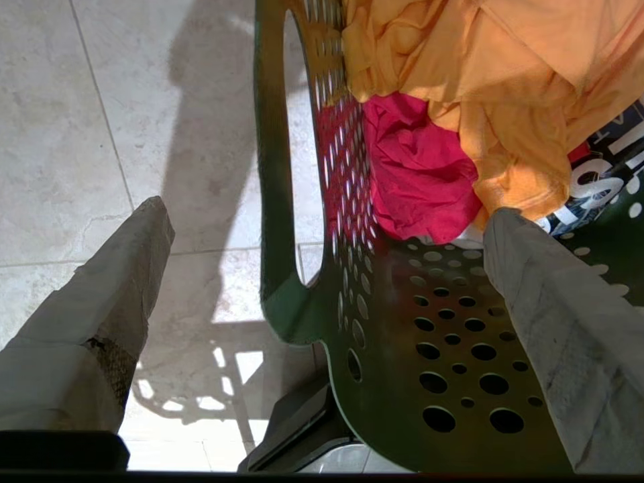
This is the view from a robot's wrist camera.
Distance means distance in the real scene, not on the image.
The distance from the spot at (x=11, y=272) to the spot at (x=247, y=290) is 345 mm.
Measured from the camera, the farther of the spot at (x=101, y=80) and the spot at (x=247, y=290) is the spot at (x=247, y=290).
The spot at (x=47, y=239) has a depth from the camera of 562 mm.
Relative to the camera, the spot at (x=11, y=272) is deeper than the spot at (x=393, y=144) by 198 mm.
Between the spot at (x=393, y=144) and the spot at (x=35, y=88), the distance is 423 mm.
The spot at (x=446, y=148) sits 382 mm from the camera.
